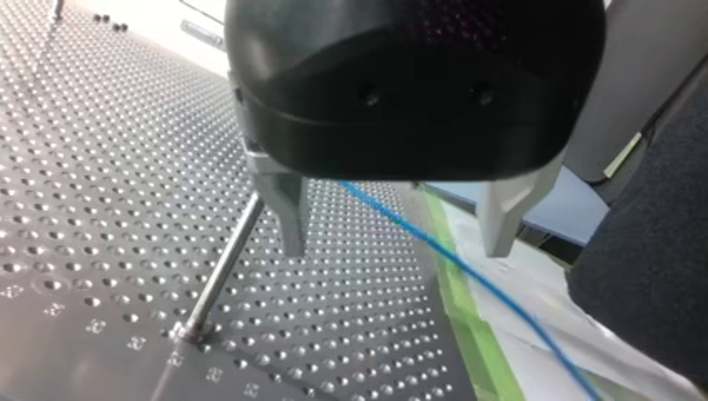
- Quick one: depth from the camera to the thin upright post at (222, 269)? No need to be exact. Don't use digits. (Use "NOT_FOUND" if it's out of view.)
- Twenty-six centimetres
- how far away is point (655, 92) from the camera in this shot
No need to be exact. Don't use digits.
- One hundred twenty-three centimetres
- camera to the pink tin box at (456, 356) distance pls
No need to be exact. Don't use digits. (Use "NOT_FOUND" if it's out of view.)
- NOT_FOUND
